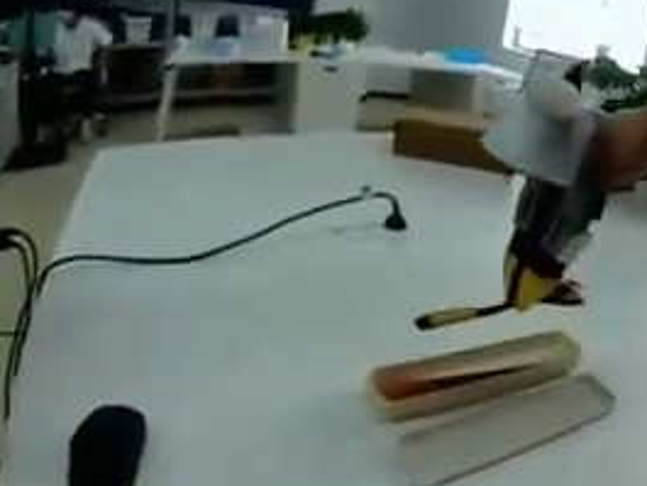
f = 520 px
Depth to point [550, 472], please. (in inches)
14.8 in.

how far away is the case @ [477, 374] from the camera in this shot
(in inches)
Its depth is about 19.2 in.

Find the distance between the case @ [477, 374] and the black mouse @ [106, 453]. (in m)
About 0.356 m.

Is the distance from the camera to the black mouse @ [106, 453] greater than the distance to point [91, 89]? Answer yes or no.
No.

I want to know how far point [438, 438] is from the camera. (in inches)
I'd say 16.5 in.

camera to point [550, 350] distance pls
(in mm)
Depth: 510 mm.

